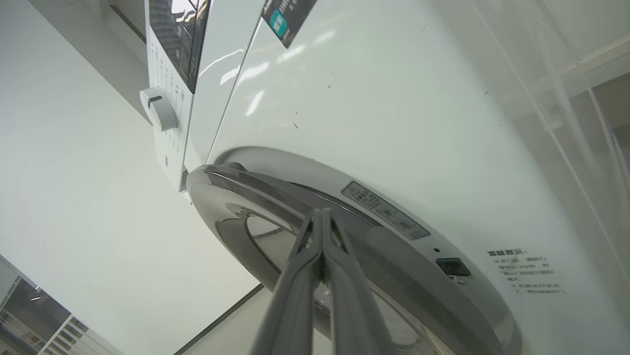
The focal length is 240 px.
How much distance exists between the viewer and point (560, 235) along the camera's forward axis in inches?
4.24

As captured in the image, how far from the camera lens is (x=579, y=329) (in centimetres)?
13.1

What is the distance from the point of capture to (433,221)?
14.7cm

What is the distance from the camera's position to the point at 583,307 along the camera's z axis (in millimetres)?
121

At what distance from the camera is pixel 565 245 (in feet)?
0.36
